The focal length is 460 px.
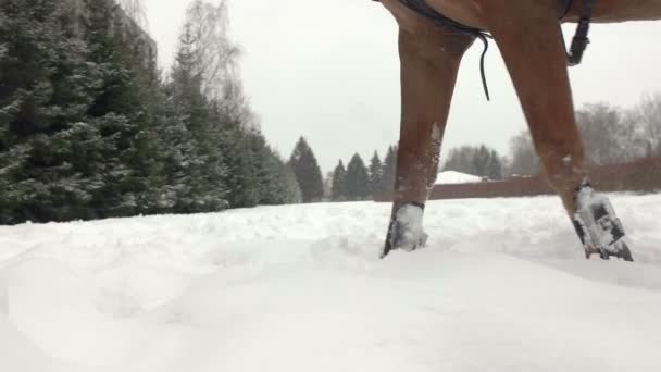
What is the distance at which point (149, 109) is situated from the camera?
12.0 meters

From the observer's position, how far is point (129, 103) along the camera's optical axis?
11.1 metres

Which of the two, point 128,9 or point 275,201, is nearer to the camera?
point 128,9

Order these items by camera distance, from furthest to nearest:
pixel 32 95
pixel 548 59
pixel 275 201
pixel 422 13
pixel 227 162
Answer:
pixel 275 201
pixel 227 162
pixel 32 95
pixel 422 13
pixel 548 59

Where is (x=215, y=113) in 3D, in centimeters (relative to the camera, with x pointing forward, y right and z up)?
(1938, -479, 302)

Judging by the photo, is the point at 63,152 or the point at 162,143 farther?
the point at 162,143

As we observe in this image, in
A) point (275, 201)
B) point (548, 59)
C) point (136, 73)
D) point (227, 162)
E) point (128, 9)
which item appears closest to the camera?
point (548, 59)

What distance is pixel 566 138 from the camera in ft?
5.42

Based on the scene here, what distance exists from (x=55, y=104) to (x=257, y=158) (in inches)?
634

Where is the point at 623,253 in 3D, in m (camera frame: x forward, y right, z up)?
(1.56, 0.99, -0.23)

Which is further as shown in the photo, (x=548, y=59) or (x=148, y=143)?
(x=148, y=143)

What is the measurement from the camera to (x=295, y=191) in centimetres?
4394

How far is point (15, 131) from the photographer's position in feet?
28.7

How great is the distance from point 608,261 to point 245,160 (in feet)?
66.6

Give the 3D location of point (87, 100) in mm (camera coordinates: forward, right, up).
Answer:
(9930, -5205, 1828)

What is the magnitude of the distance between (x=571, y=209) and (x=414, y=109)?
0.82m

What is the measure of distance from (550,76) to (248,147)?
22.3m

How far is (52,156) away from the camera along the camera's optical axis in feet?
29.4

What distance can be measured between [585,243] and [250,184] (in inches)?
791

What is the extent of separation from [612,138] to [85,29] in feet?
94.5

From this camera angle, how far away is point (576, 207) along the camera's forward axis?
167cm

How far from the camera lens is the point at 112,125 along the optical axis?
34.6 ft

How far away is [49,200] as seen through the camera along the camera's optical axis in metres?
8.80
